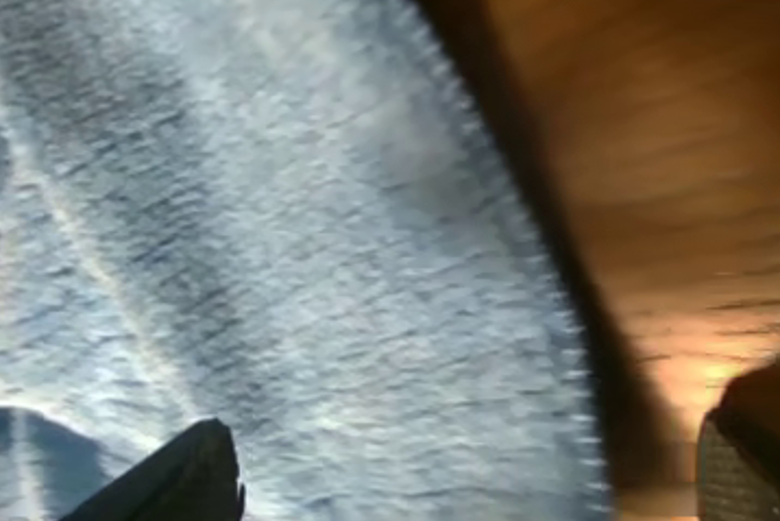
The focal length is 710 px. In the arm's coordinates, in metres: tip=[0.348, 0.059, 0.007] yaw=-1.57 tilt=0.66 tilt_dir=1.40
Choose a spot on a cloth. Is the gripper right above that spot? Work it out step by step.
Cloth: at (125, 88)
Spot straight below the gripper: (529, 404)
Error right in the picture ~ -0.089 m
Error up in the picture ~ 0.041 m
Picture right, in the arm's axes = (cos(yaw), sin(yaw)) = (cos(-1.57), sin(-1.57)) = (0.001, -1.000)
Picture up, in the arm's axes = (-sin(yaw), cos(yaw)) = (1.000, 0.001)
Move = error right * picture right + error up * picture up = -0.089 * (0.001, -1.000) + 0.041 * (1.000, 0.001) = (0.041, 0.089) m
New position = tip + move = (0.348, 0.059) + (0.041, 0.089) = (0.389, 0.148) m
Length of the move = sqrt(0.041**2 + 0.089**2) = 0.098 m
Lined up (within 0.02 m)? 0.098 >= 0.02, so no
